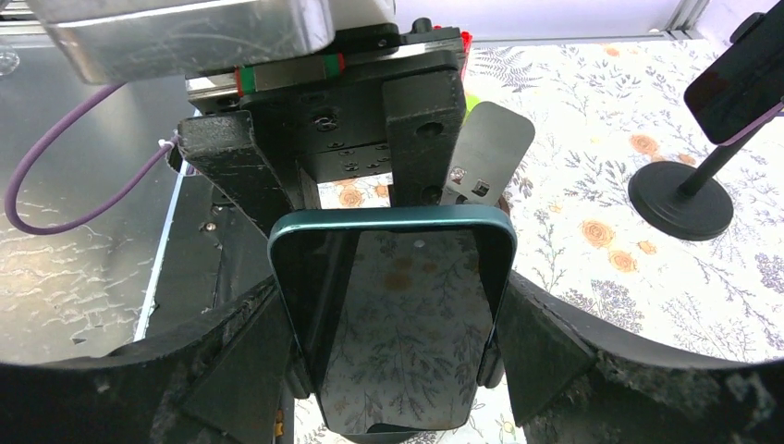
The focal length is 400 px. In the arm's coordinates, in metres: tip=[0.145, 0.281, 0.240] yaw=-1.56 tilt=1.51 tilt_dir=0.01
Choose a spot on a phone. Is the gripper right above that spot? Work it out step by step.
Phone: pixel (393, 273)
Going straight down, the gripper lands at: (393, 275)
Offset right in the image ≈ 0.000 m
Offset up in the image ≈ -0.015 m
Image right, in the arm's axes = (cos(yaw), sin(yaw)) = (cos(-1.56), sin(-1.56)) = (0.011, -1.000)
Image up, in the arm's axes = (-sin(yaw), cos(yaw)) = (1.000, 0.011)
Move = offset right × image right + offset up × image up = 0.000 × (0.011, -1.000) + (-0.015) × (1.000, 0.011) = (-0.015, 0.000) m
New position = tip + move = (0.145, 0.281) + (-0.015, 0.000) = (0.130, 0.281) m
Distance to move = √((-0.015)² + 0.000²) = 0.015 m
Lined up (within 0.02 m)? 0.015 < 0.02, so yes
